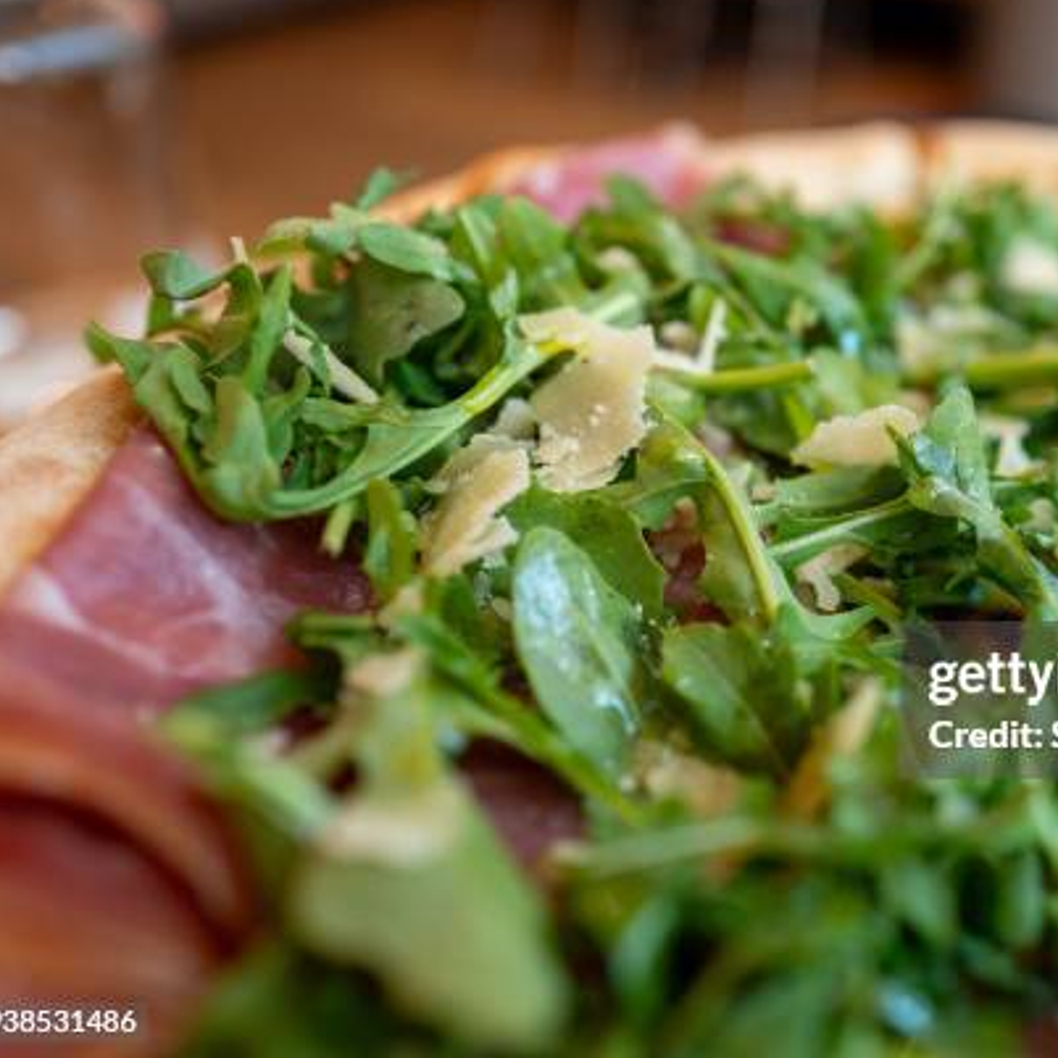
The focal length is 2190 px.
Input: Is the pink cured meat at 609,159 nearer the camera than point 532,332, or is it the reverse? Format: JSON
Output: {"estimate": "point 532,332"}
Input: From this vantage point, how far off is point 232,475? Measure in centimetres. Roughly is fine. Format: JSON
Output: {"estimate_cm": 35}
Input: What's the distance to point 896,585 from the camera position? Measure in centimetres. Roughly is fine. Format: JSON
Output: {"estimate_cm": 37}
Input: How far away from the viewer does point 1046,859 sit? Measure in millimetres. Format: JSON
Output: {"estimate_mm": 321}
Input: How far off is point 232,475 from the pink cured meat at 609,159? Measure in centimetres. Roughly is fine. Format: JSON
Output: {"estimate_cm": 17}
